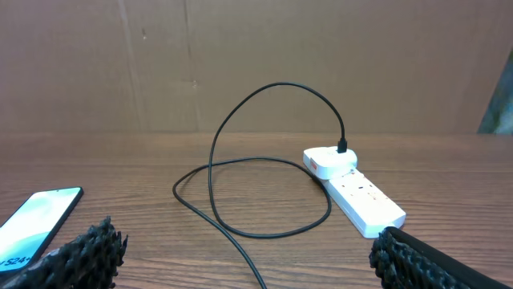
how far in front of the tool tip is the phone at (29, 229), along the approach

Still 190 millimeters.

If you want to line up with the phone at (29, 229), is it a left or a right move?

Left, no doubt.

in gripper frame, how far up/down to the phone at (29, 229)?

You'd move 176 millimeters down.

